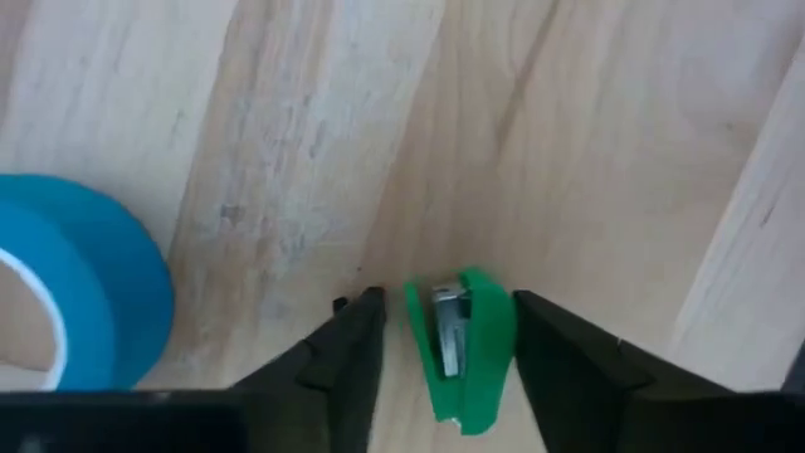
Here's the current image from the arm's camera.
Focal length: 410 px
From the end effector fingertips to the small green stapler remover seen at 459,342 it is 2.2 cm.
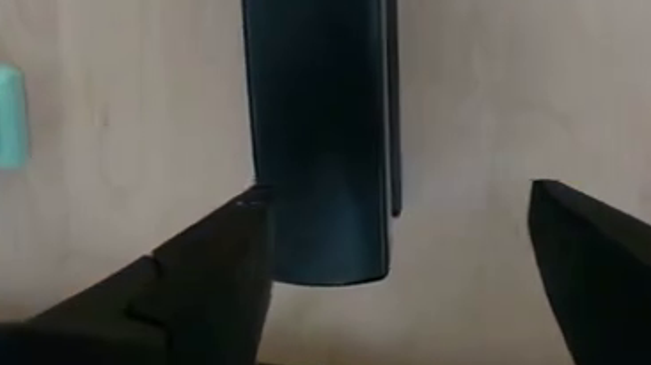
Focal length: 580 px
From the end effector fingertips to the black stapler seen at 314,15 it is 4.3 cm.
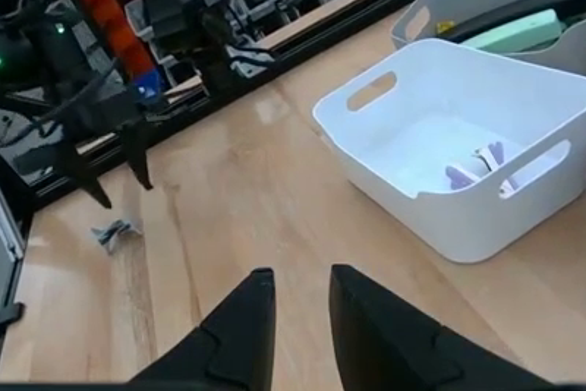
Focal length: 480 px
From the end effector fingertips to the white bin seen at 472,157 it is 36.5 cm.
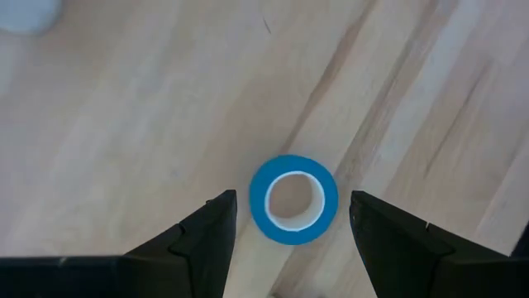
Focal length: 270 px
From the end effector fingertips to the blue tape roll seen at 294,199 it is 10.2 cm.
